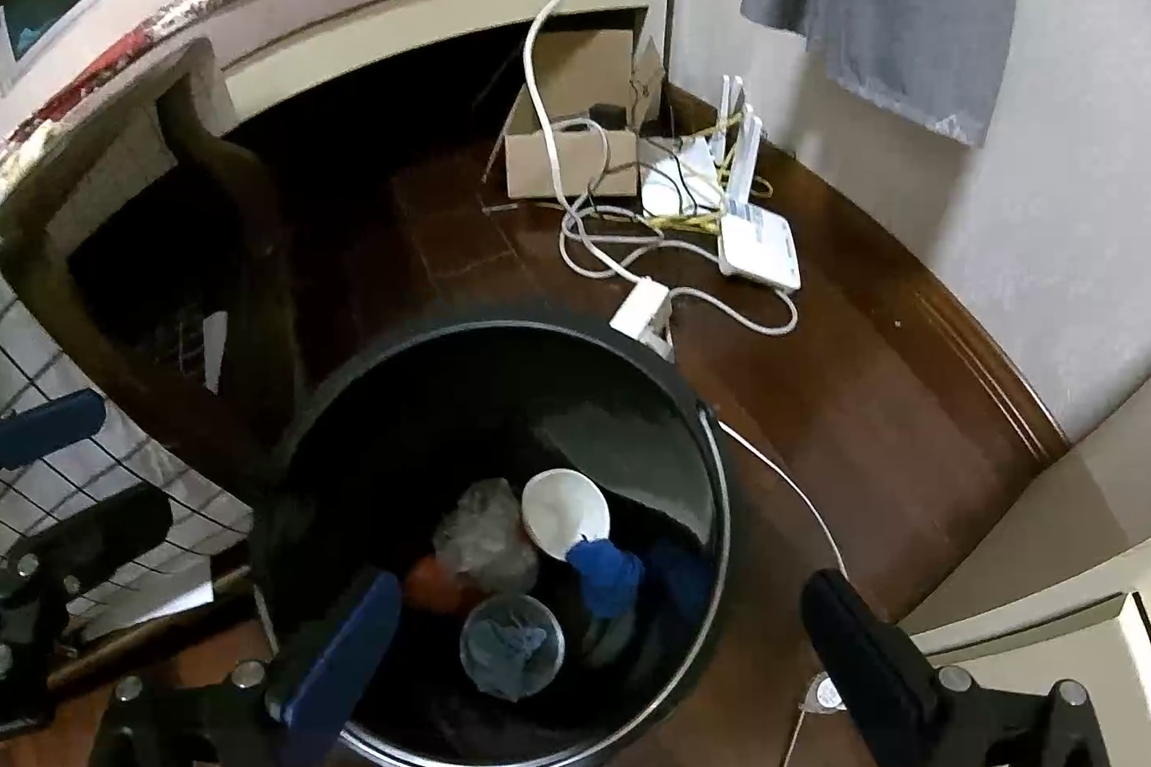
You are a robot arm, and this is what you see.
| distance the blue cloth at (610, 578) to the white bowl at (565, 513) | 6.1 cm. |
| depth reading for the white bowl | 37.3 cm. |
| width across the white bowl | 6.7 cm. |
| farthest of the router and the blue cloth | The router. |
